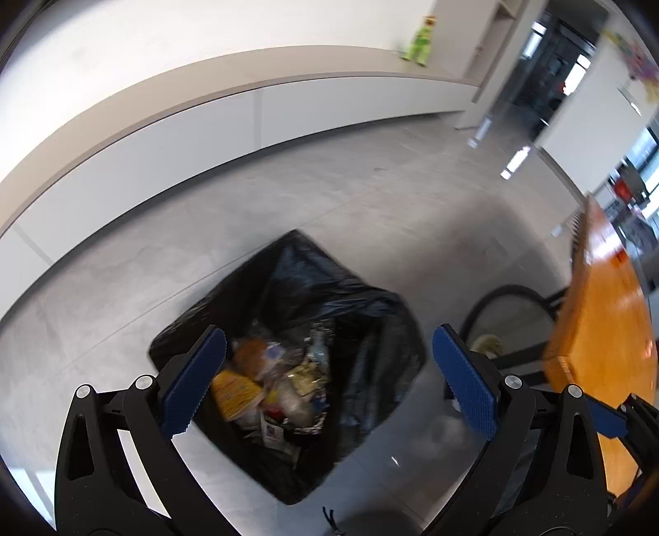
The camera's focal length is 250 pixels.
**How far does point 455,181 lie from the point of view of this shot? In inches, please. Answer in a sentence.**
From the lens, point 455,181 is about 38.7 inches away.

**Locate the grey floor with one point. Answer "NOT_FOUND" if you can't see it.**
371,198

